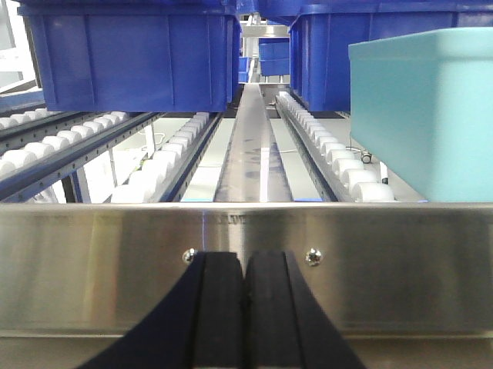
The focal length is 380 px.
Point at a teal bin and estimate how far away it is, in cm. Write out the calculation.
Pixel: (424, 116)
Opposite edges: (420, 33), (420, 194)
Apparent size = 194 - 33 = 161 px
Actual size ≈ 10.4 cm
Distance = focal length · actual size / apparent size = 380 · 10.4 / 161 = 24.5 cm
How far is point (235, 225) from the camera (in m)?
0.200
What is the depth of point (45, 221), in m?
0.195
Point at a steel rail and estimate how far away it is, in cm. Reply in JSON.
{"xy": [400, 262], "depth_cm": 19.1}
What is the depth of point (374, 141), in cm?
36.6
